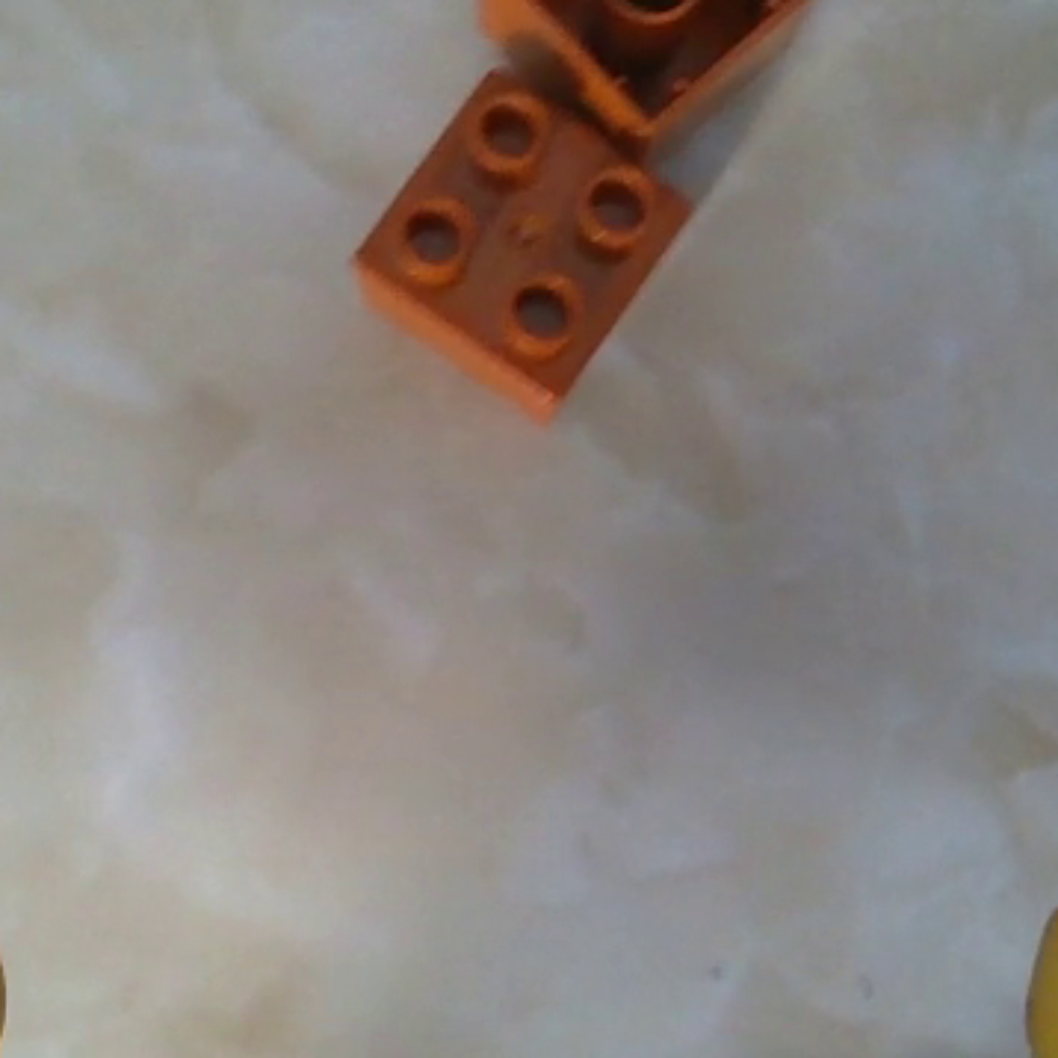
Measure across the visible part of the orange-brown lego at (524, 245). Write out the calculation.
Physical span ≈ 3.0 cm
Opposite edges: (419, 172), (620, 312)
Span in pixels = √((620 - 419)² + (312 - 172)²) = 245 px
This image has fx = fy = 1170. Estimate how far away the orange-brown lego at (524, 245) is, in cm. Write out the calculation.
Distance = focal length · physical span / span in pixels = 1170 · 3.0 / 245 = 14.3 cm
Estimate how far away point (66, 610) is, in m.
0.160
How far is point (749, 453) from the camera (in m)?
0.164
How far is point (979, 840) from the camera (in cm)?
16.2
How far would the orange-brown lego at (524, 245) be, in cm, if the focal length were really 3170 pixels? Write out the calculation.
Distance = focal length · physical span / span in pixels = 3170 · 3.0 / 245 = 38.8 cm
